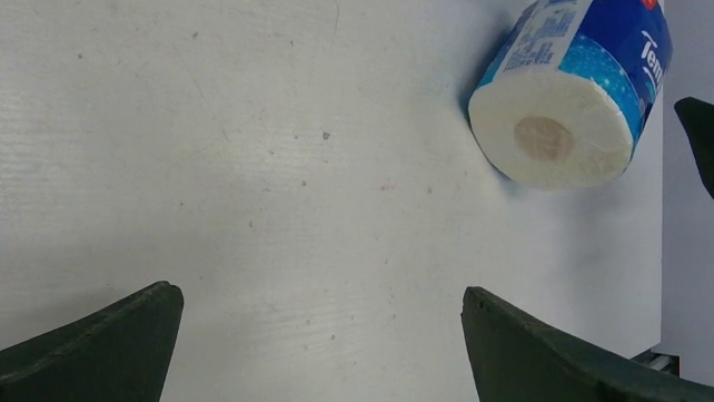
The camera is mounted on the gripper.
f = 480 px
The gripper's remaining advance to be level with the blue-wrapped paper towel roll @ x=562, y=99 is 0.17 m.
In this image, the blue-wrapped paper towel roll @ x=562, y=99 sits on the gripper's right.
